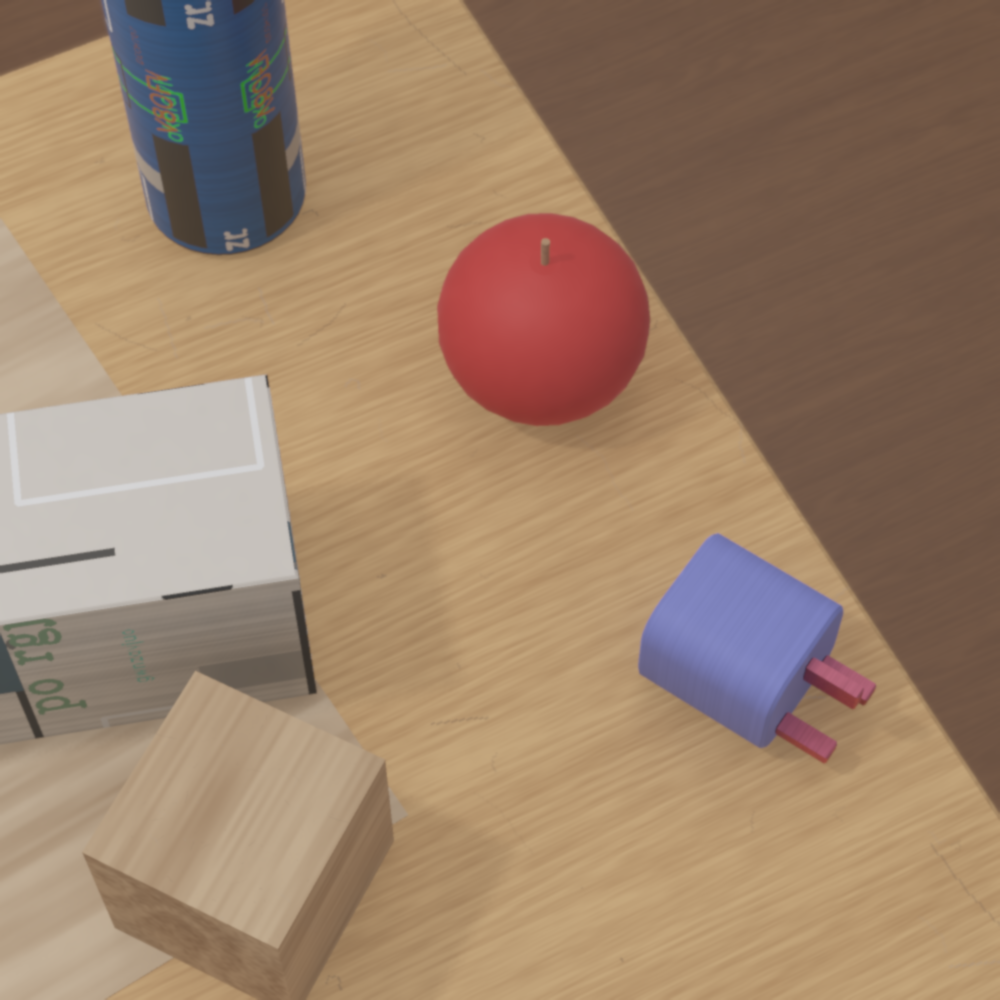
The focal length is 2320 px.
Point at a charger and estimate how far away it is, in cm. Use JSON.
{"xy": [748, 647], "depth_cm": 64.3}
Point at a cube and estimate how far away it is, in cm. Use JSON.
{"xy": [243, 841], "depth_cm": 59.4}
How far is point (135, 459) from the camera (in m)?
0.63
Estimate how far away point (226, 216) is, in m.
0.73
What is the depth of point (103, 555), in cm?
61.7
